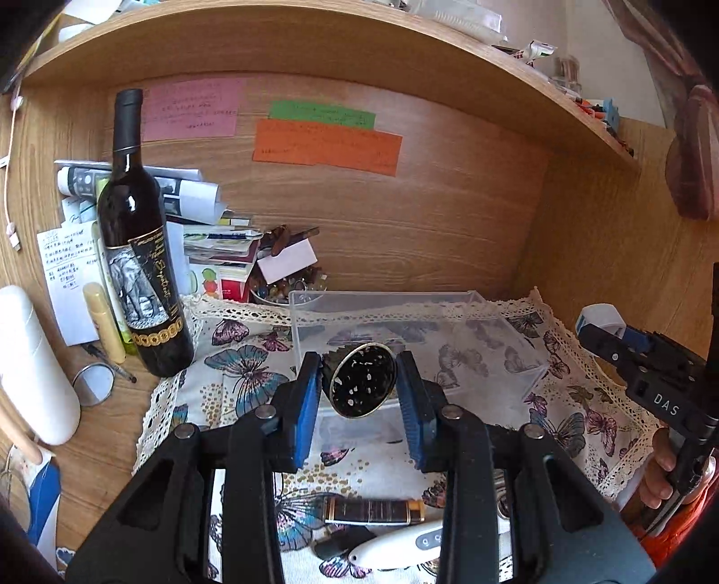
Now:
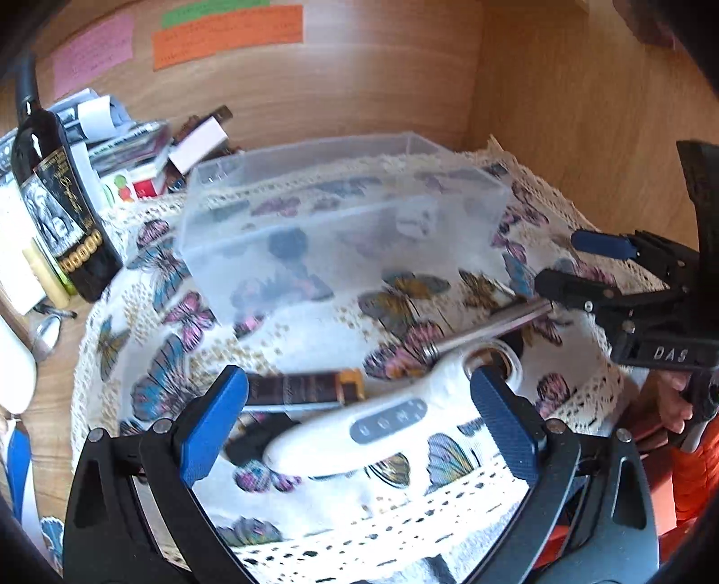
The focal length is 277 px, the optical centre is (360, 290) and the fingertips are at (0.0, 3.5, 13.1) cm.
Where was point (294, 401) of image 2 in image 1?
[374, 519]
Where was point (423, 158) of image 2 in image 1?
[475, 306]
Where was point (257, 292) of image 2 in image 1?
[341, 428]
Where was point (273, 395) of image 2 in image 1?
[359, 515]
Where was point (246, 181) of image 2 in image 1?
[327, 310]
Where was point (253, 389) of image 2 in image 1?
[343, 509]
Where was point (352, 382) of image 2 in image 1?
[417, 509]
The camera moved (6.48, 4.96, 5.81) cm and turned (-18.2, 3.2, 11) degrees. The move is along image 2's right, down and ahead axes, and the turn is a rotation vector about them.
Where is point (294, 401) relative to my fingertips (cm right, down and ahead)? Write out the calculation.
Match in image 1: (374, 519)
Lens distortion: too large to triangulate
Depth by eye: about 14.1 cm
Right of the camera: about -3.6 cm
Down from the camera: about 6.1 cm
From the fingertips = (right, down, depth) - fingertips = (-3.6, 6.1, 14.1) - (0.0, 3.5, 13.1) = (-3.6, 2.6, 1.0) cm
Would the fingertips close on that exact spot? no
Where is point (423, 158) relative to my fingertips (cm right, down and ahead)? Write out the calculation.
Match in image 1: (475, 306)
Lens distortion: too large to triangulate
Depth by eye: about 29.0 cm
Right of the camera: about 7.4 cm
Down from the camera: about -15.3 cm
From the fingertips = (right, down, depth) - fingertips = (7.4, -15.3, 29.0) - (0.0, 3.5, 13.1) = (7.4, -18.8, 15.9) cm
Would the fingertips close on that exact spot? no
